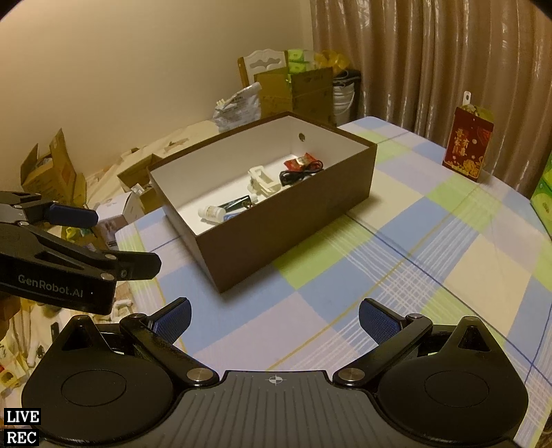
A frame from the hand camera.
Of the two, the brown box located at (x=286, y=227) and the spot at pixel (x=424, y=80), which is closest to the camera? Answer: the brown box located at (x=286, y=227)
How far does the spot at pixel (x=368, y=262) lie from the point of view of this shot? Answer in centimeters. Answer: roughly 38.3 centimetres
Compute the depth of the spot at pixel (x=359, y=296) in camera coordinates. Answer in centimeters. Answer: roughly 34.0 centimetres
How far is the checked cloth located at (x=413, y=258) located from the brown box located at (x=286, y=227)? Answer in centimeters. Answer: roughly 21.8 centimetres
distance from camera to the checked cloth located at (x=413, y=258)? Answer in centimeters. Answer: roughly 37.8 centimetres
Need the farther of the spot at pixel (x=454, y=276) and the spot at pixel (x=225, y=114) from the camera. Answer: the spot at pixel (x=225, y=114)
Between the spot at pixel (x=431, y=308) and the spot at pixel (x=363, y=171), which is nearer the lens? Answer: the spot at pixel (x=431, y=308)
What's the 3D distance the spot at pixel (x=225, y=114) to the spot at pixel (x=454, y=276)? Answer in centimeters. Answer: roughly 122.4 centimetres
